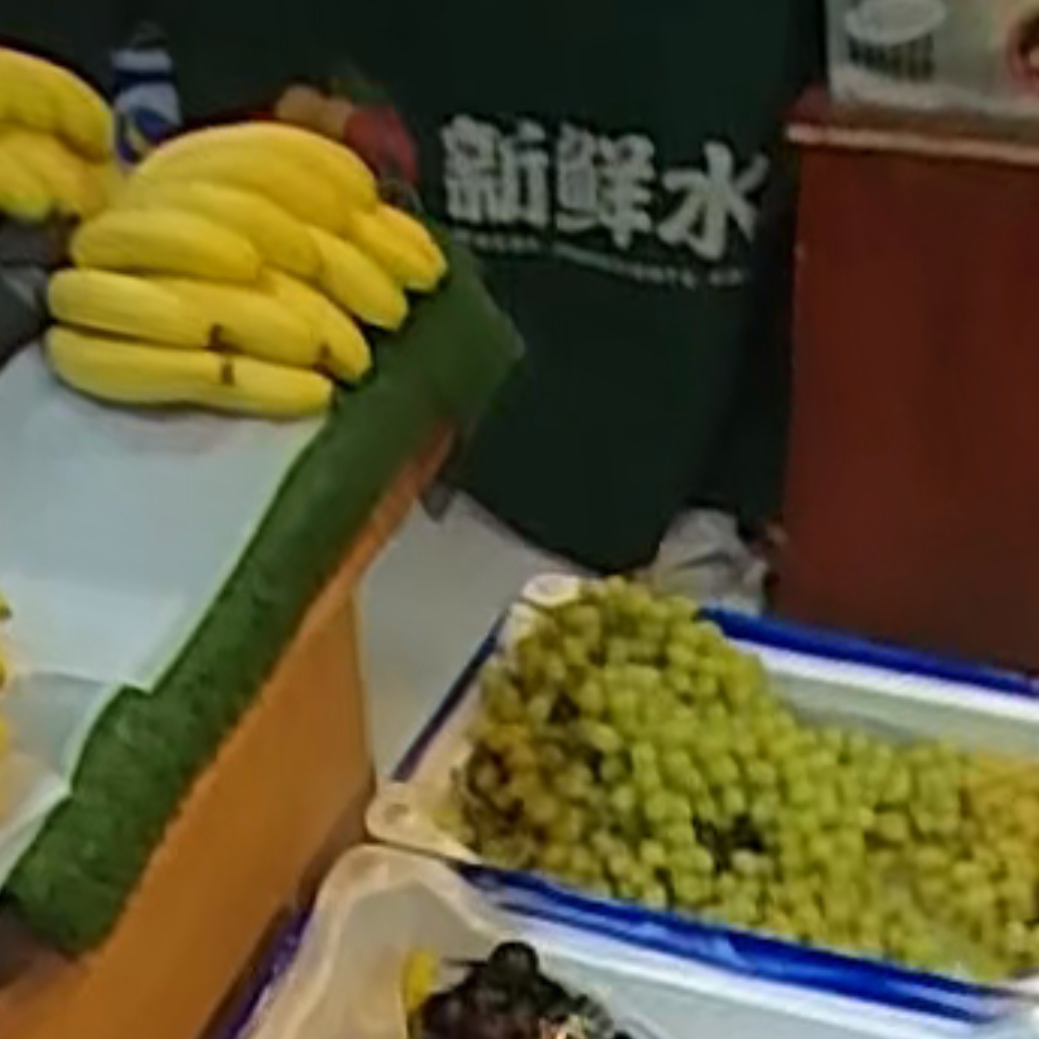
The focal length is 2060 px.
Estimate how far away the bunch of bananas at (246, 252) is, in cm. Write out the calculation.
Edge pixels: (52, 274), (448, 274)
Actual span ≈ 23.3 cm
Apparent span = 448 - 52 = 396 px
Distance from the camera = focal length · actual span / apparent span = 2060 · 23.3 / 396 = 121.2 cm
